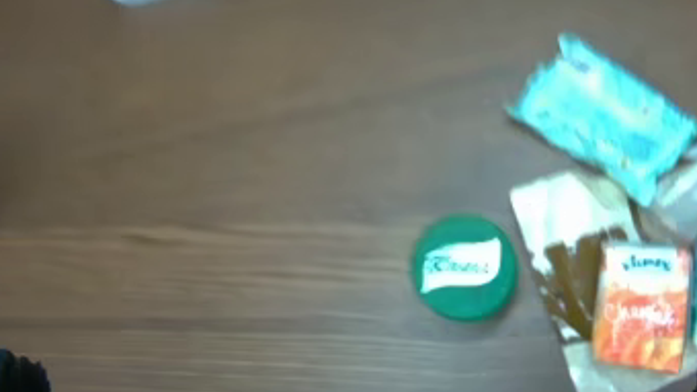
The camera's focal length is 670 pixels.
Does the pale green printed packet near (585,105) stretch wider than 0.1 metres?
nope
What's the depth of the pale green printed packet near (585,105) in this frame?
The pale green printed packet near (585,105) sits about 0.477 metres away.
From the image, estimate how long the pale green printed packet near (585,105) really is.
Somewhere around 0.117 metres.
